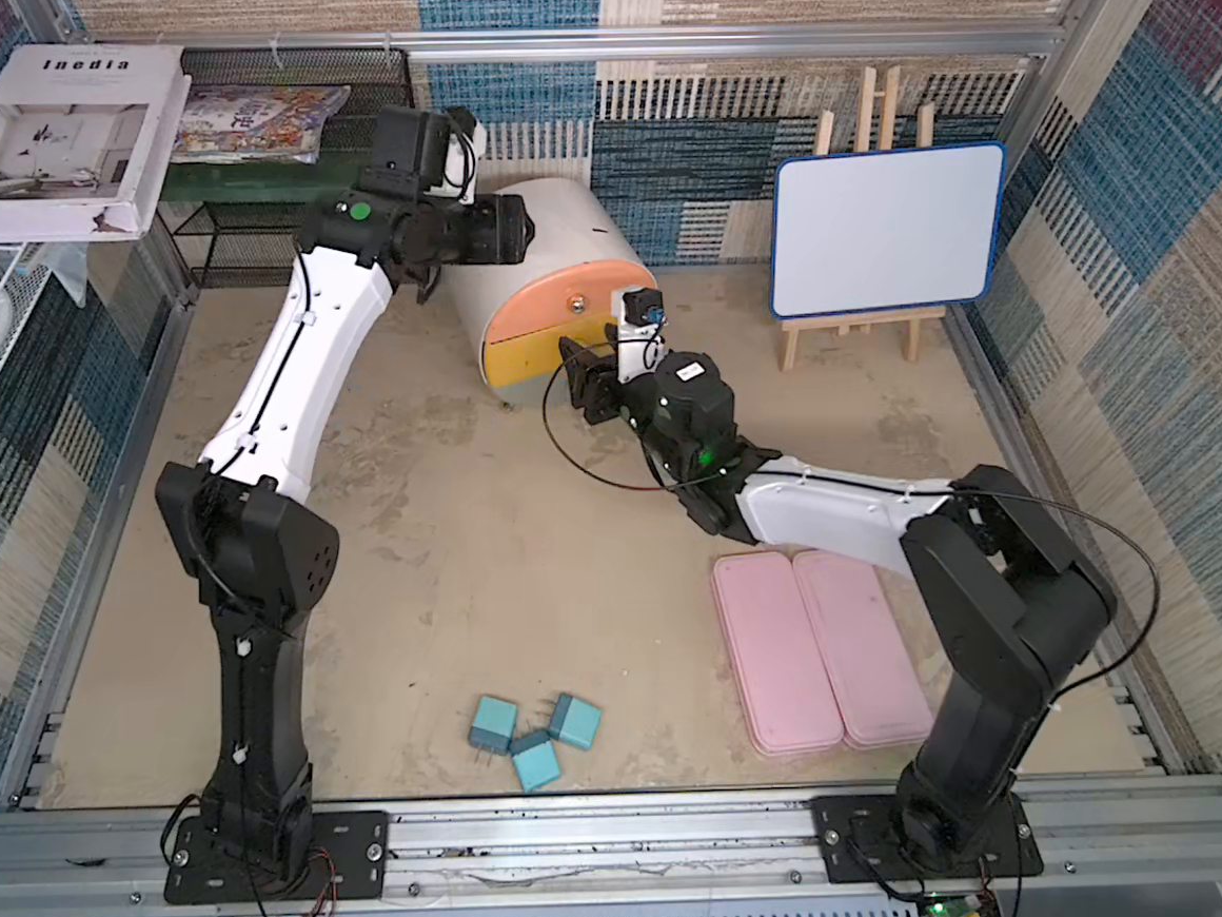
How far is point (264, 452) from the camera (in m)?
0.523
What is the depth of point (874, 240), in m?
1.037
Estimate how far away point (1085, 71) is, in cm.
95.8
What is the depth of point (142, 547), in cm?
96.1
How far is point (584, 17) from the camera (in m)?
0.954
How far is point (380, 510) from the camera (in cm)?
98.7
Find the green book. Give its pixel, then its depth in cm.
(361, 179), 64.9 cm
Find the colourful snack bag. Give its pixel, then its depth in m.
(219, 122), 0.857 m
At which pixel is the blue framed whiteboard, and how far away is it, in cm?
(907, 225), 102.4 cm
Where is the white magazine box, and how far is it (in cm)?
(84, 133), 77.5 cm
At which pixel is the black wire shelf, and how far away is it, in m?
(208, 242), 1.168 m
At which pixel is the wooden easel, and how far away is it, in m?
(889, 78), 0.971 m
